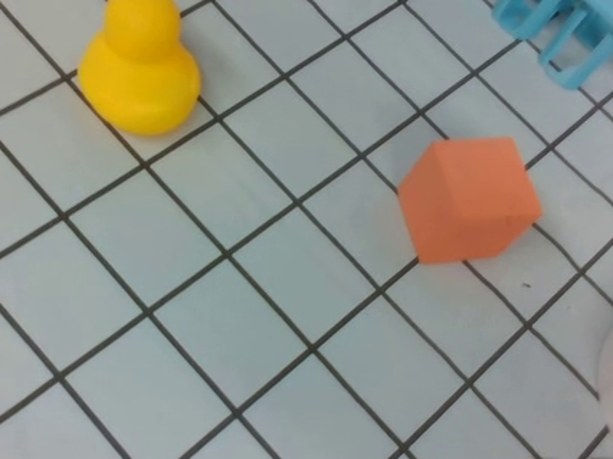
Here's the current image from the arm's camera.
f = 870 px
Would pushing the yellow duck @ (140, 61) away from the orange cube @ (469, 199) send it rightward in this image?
no

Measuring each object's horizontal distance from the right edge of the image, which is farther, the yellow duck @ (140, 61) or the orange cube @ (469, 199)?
the yellow duck

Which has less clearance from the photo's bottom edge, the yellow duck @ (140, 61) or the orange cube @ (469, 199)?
the orange cube

